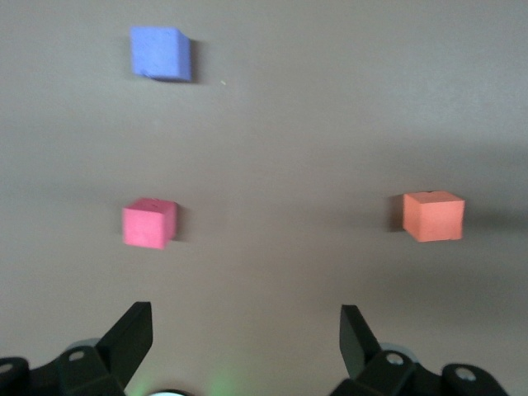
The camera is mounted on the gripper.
Operator: If the wrist rolled 180 degrees so the camera is upside down, would the pinkish-red matte cube @ 149,219 show up to the right or left of the orange block @ 433,214?
(A) right
(B) left
Robot: (A) right
Operator: Rotating the picture 90 degrees counterclockwise, which would sit farther left, the bluish-purple cube @ 160,49 or the pinkish-red matte cube @ 149,219?
(A) the bluish-purple cube
(B) the pinkish-red matte cube
Robot: (A) the bluish-purple cube
Operator: If the bluish-purple cube @ 160,49 were pushed sideways until it fit snugly against the orange block @ 433,214, which way would it travel in the photo, right or left?
(A) left
(B) right
Robot: (B) right
Operator: If someone wants to set a spoon beside the bluish-purple cube @ 160,49 on the same side as the gripper, which side, right or left, in the camera's view should they use?
(A) left
(B) right
Robot: (B) right
Operator: If something struck the pinkish-red matte cube @ 149,219 on its left as seen in the photo, would the pinkish-red matte cube @ 149,219 move toward the edge or the middle of the frame?
(A) the edge
(B) the middle
Robot: (B) the middle
